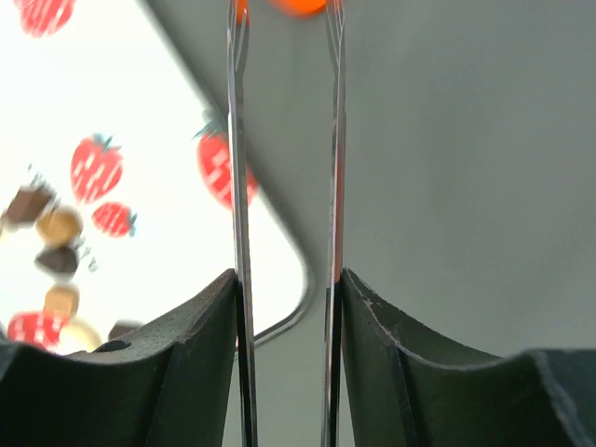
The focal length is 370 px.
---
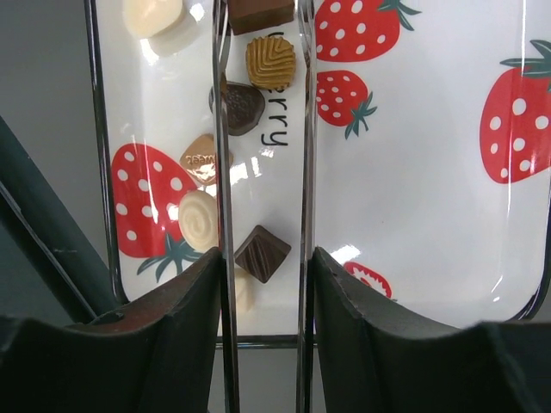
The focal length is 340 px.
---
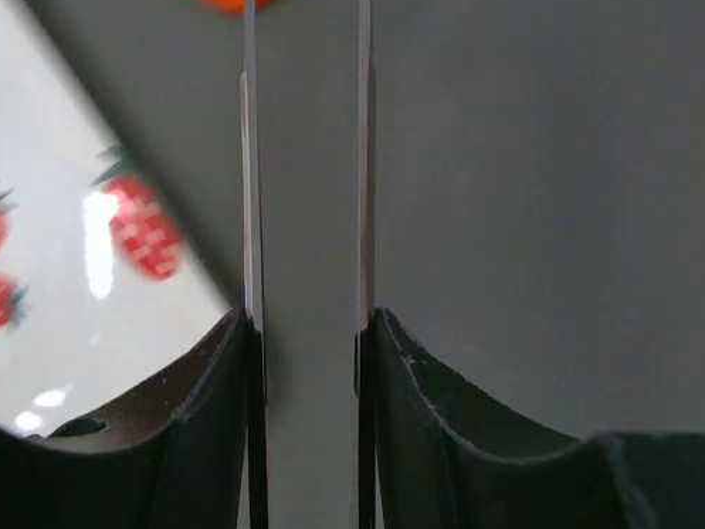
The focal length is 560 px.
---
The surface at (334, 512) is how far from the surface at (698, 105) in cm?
29.1
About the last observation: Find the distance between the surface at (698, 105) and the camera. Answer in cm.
29.5
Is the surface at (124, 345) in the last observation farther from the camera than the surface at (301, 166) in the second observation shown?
Yes.
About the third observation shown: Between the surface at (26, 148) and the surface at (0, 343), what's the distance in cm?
11.6
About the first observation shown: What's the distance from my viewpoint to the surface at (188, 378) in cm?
7.4
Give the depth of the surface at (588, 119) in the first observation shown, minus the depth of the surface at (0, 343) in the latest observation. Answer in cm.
-4.6
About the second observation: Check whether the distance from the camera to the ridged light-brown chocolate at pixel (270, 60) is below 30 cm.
Yes.
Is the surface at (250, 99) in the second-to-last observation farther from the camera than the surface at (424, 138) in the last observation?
No.
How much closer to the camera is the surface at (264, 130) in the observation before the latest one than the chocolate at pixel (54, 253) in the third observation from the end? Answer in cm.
9.9
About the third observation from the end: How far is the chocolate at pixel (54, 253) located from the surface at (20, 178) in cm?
7.3
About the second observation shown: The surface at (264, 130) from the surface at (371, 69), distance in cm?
7.2
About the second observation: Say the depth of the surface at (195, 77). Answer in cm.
19.9
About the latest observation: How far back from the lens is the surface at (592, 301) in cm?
29.7
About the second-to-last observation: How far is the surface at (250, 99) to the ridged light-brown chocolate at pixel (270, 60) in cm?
2.4
